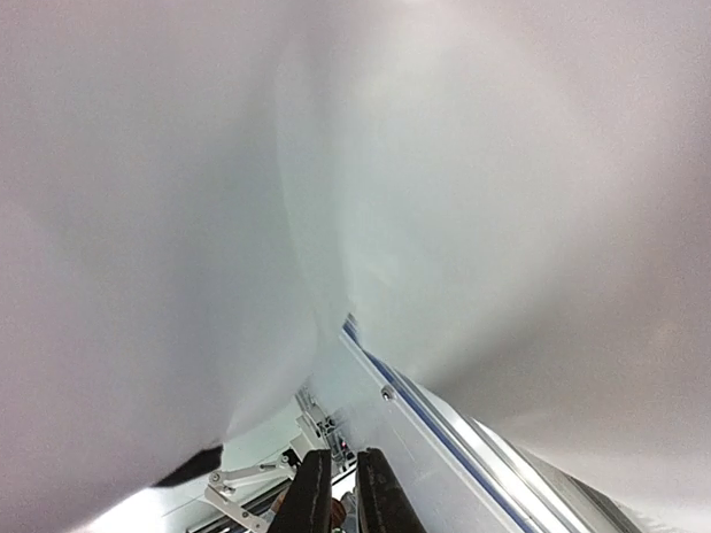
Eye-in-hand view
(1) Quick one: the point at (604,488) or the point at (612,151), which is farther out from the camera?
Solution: point at (604,488)
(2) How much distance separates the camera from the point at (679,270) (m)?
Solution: 0.072
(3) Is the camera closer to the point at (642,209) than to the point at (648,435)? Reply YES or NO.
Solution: YES
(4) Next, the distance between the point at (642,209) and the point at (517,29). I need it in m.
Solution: 0.052
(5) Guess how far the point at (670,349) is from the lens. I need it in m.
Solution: 0.082
